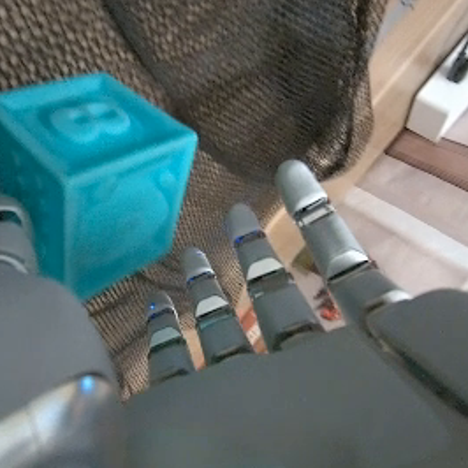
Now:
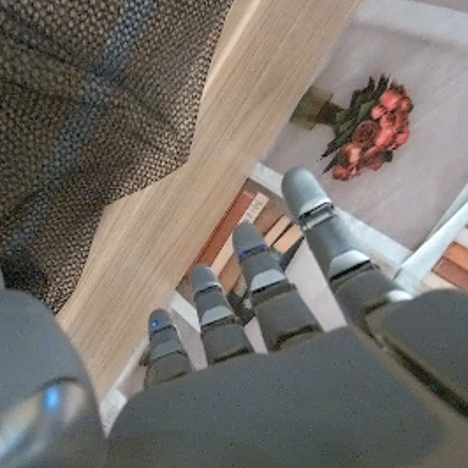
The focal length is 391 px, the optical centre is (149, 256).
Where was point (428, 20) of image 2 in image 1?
[393, 219]
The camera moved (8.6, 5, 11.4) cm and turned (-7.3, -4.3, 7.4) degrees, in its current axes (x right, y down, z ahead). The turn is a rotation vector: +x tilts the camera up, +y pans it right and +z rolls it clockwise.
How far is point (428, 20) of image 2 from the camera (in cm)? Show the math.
In image 1: (393, 219)
Lens distortion: small, but non-square pixels can throw off triangulation
Depth by eye ≈ 36.4 cm
